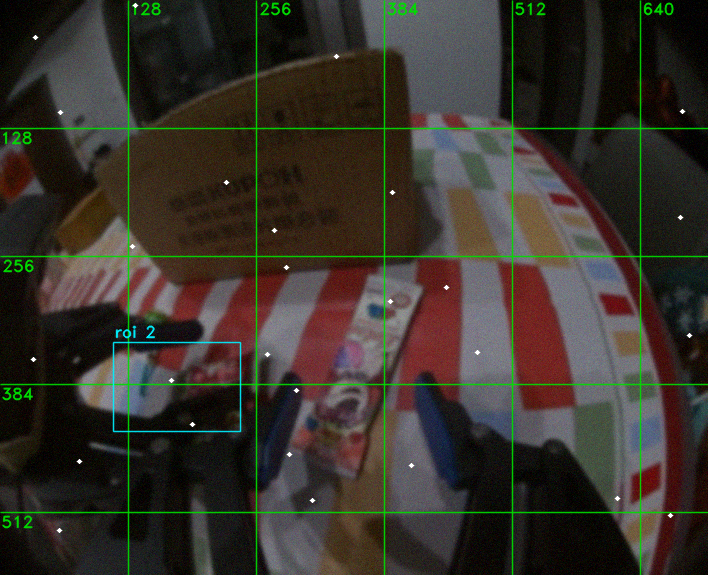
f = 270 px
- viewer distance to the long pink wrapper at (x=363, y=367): 15 cm
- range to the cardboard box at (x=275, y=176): 14 cm
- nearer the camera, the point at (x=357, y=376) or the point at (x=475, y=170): the point at (x=357, y=376)
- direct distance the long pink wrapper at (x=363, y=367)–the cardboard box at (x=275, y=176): 12 cm
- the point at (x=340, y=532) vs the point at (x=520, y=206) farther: the point at (x=520, y=206)
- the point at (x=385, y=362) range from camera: 15 cm
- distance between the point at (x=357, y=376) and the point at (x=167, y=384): 15 cm
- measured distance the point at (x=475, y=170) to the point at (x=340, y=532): 37 cm
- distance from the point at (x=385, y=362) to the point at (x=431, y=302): 6 cm
